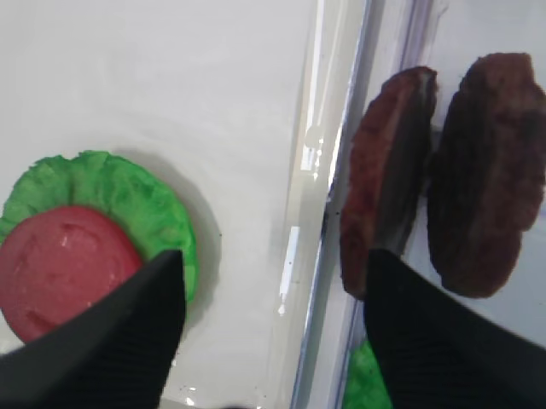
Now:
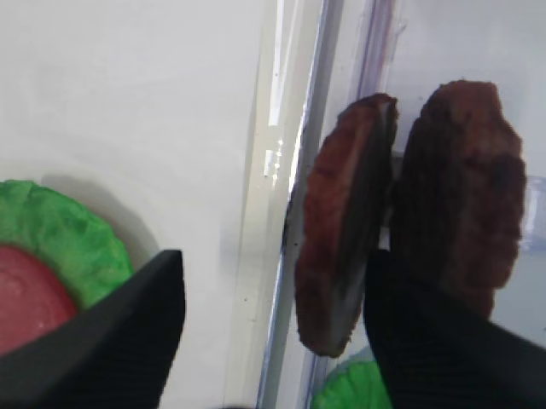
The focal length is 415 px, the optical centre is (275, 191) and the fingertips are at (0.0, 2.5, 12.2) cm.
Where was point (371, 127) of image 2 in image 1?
[412, 92]
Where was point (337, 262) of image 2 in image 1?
[378, 208]
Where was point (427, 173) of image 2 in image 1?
[463, 139]
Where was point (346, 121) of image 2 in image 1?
[389, 87]
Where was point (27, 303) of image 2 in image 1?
[101, 257]
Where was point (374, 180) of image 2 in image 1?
[413, 145]
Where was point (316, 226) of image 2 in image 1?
[361, 175]
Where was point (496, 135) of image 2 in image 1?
[527, 95]
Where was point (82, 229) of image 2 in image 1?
[149, 194]
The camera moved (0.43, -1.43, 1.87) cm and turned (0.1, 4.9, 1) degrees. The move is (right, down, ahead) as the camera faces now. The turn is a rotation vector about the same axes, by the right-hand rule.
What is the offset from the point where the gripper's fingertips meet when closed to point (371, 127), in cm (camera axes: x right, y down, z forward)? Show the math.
Match in image 1: (412, 92)
Lens distortion: small
Without the rotation = (412, 92) rotated by (-0.1, -4.9, -1) degrees = (372, 93)
Shift in y = 93 - 127 = -34 px
Pixels from centre = 93 - 191 = -98 px
Depth = (focal length × move down - pixels from centre × move ahead) / shift = (415 × (-1.43) - (-98) × 1.87) / (-34) = (-593.45 - (-183.26)) / (-34) = -410.19 / (-34) = 12.1 cm
Right of the camera = (x - centre x) × depth / focal length = (371 - 275) × 12.1 / 415 = 2.8 cm
Down from the camera = (y - centre y) × depth / focal length = (127 - 191) × 12.1 / 415 = -1.9 cm
Offset = (right, down, depth) - fingertips = (2.8, -1.9, 12.1) - (0.0, 2.5, 12.2) = (2.8, -4.4, -0.1) cm
Between the fingers? no
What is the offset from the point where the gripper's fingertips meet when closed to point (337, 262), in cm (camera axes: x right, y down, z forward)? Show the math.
Match in image 1: (378, 208)
Lens distortion: small
Without the rotation = (378, 208) rotated by (-0.1, -4.9, -1) degrees = (341, 207)
Shift in y = 207 - 262 = -55 px
Pixels from centre = 207 - 191 = 16 px
Depth = (focal length × move down - pixels from centre × move ahead) / shift = (415 × (-1.43) - 16 × 1.87) / (-55) = (-593.45 - 29.92) / (-55) = -623.37 / (-55) = 11.3 cm
Right of the camera = (x - centre x) × depth / focal length = (337 - 275) × 11.3 / 415 = 1.7 cm
Down from the camera = (y - centre y) × depth / focal length = (262 - 191) × 11.3 / 415 = 1.9 cm
Offset = (right, down, depth) - fingertips = (1.7, 1.9, 11.3) - (0.0, 2.5, 12.2) = (1.7, -0.6, -0.9) cm
Between the fingers? yes
